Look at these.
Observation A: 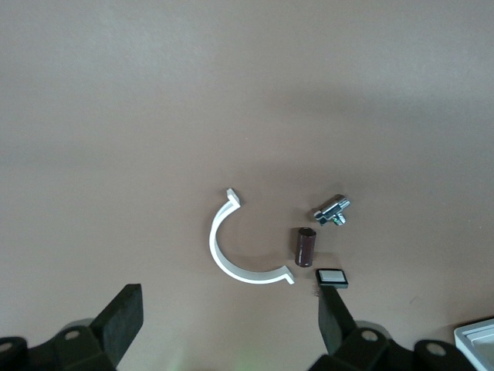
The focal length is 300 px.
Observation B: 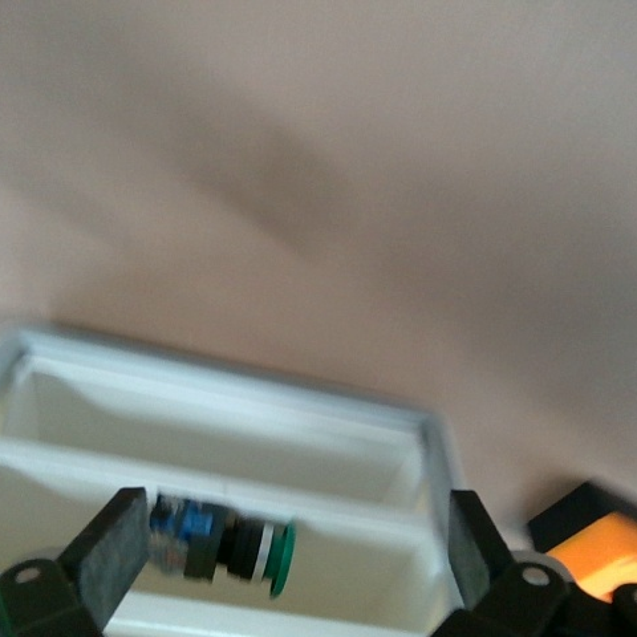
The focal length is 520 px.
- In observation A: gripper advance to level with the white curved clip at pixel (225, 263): 33 centimetres
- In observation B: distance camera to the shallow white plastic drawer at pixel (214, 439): 34 centimetres
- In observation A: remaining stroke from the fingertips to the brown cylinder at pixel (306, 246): 32 centimetres
